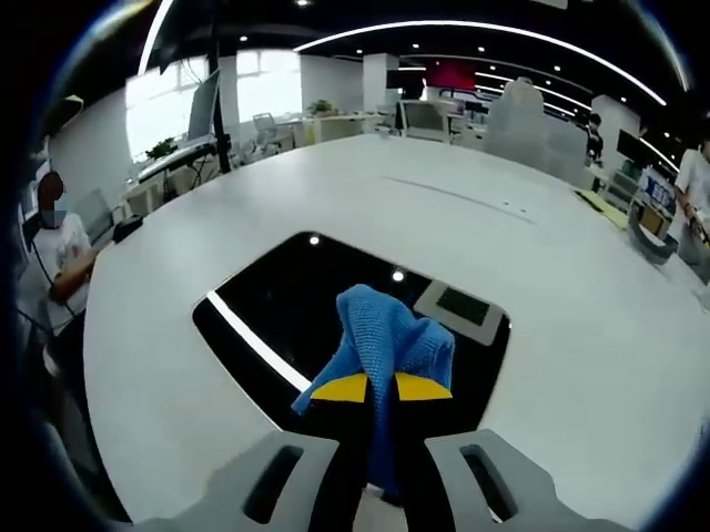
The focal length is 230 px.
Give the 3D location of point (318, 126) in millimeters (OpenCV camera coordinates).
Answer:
(-793, -2297, 3136)

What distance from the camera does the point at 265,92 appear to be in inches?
137.56

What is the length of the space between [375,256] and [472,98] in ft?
24.027

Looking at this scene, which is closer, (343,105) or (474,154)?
(474,154)

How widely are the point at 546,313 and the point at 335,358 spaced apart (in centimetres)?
18.4

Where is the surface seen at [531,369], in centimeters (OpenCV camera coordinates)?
(11.7, 7.0, 12.8)

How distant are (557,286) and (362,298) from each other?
21.3cm

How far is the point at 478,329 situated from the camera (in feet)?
0.501

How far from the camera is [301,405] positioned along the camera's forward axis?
111 millimetres

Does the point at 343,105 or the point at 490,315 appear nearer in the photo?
the point at 490,315

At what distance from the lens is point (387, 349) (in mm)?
111

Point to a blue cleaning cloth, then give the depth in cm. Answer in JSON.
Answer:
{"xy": [385, 333], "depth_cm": 11.5}

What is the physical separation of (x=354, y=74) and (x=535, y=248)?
6.968 m

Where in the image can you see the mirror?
[288, 299]

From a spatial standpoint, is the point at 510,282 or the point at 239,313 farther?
the point at 510,282

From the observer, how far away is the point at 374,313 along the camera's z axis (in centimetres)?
12.4

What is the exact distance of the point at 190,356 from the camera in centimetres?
13.4

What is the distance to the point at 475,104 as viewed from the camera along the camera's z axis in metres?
4.896

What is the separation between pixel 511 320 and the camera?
0.163m
